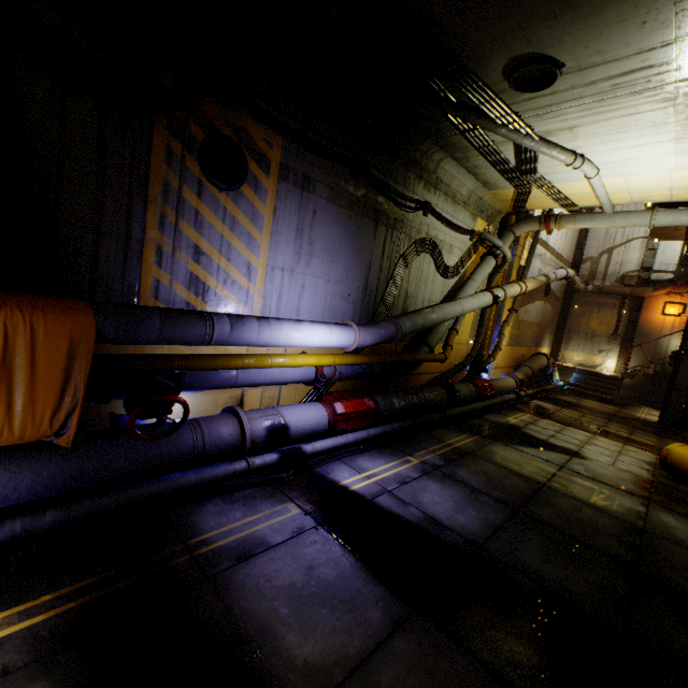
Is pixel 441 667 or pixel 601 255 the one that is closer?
pixel 441 667

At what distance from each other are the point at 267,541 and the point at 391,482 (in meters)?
2.51

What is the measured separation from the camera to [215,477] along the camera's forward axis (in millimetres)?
4738

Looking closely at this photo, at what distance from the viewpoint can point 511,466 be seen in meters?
7.35

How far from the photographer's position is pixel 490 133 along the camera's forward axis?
787 centimetres

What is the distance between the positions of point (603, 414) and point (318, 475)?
45.6 feet

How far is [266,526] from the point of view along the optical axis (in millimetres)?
4277

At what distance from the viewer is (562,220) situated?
11914 mm

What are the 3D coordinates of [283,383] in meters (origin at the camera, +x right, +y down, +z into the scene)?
(-1.15, 0.75, 6.54)

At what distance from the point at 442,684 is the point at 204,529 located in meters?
2.80

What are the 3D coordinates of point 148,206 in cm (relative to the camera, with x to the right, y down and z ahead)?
(-283, -199, 499)

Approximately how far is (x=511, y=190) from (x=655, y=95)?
17.0 ft

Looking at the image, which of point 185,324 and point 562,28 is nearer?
point 185,324

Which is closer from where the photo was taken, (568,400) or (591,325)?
(568,400)

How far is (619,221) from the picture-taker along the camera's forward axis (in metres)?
10.9

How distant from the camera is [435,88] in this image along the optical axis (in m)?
6.45

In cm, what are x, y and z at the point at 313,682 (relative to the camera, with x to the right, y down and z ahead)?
(-24, 260, 264)

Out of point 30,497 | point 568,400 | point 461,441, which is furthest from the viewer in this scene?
point 568,400

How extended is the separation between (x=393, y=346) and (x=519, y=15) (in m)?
7.04

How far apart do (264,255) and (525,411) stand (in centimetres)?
1075

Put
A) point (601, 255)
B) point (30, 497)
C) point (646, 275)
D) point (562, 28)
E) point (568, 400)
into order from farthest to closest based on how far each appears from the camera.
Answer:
point (601, 255), point (646, 275), point (568, 400), point (562, 28), point (30, 497)

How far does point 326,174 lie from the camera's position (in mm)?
7074

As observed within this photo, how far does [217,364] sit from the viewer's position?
5066mm
